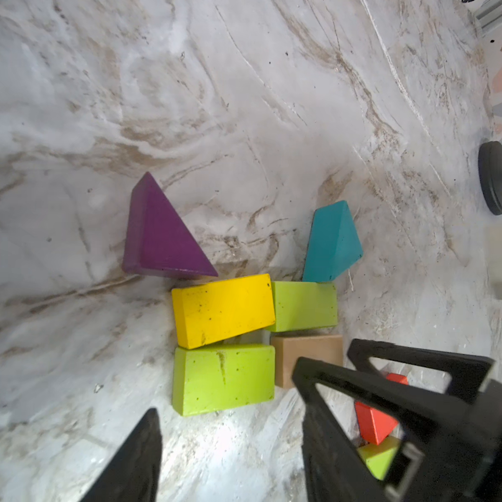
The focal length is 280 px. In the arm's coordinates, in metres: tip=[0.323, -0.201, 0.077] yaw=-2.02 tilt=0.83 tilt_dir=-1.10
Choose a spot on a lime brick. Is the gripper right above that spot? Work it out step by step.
Lime brick: pixel (224, 373)
Spot straight below the gripper: (162, 378)
Error right in the image ≈ 0.029 m
Error up in the image ≈ 0.002 m
Image right, in the arm's axes = (cos(yaw), sin(yaw)) = (cos(-2.02), sin(-2.02)) = (-0.434, -0.901)
Image up, in the arm's axes = (-sin(yaw), cos(yaw)) = (0.901, -0.434)
Move = error right * image right + error up * image up = 0.029 * (-0.434, -0.901) + 0.002 * (0.901, -0.434) = (-0.011, -0.027) m
New position = tip + move = (0.323, -0.201) + (-0.011, -0.027) = (0.312, -0.228) m
Length of the move = sqrt((-0.011)^2 + (-0.027)^2) = 0.029 m
Lined up (within 0.02 m)? 0.029 >= 0.02, so no
